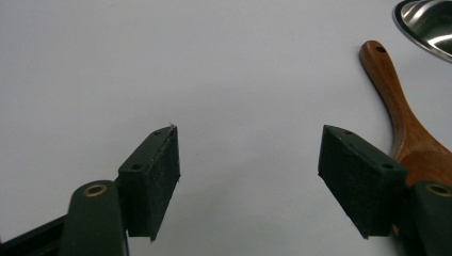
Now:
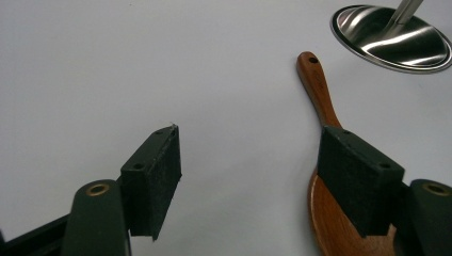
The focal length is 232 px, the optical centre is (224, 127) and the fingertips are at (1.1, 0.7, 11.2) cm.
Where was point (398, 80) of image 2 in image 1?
out of view
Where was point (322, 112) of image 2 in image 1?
[394, 103]
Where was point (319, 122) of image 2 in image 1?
[388, 113]
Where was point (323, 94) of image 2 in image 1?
[394, 85]
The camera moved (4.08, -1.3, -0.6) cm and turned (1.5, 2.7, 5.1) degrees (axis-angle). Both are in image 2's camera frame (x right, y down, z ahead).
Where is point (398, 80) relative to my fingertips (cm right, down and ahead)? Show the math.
Match in image 1: out of view, so can't triangulate
Depth by eye ≈ 23.9 cm
Right of the camera ≈ 18.1 cm
Down from the camera ≈ -4.9 cm
Offset = (right, down, depth) - fingertips = (18.1, -4.9, 23.9) - (1.1, 0.7, 11.2) = (17.0, -5.6, 12.7) cm
Between the fingers? no
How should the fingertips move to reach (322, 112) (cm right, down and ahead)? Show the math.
Match in image 1: (394, 103)
Lens distortion: small
Without the rotation = (394, 103) rotated by (-1.5, -2.7, -5.1) degrees = (375, 96)
Shift in x = 375 - 322 = 53 px
Pixels from centre = 375 - 224 = 151 px
Depth = (focal length * move right - pixels from centre * move ahead) / shift = (232 * 4.08 - 151 * (-0.6)) / 53 = (946.56 - (-90.6)) / 53 = 1037.16 / 53 = 19.6 cm
Right of the camera = (x - centre x) * depth / focal length = (322 - 224) * 19.6 / 232 = 8.3 cm
Down from the camera = (y - centre y) * depth / focal length = (112 - 127) * 19.6 / 232 = -1.3 cm
Offset = (right, down, depth) - fingertips = (8.3, -1.3, 19.6) - (1.1, 0.7, 11.2) = (7.2, -2.0, 8.4) cm
Between the fingers? no
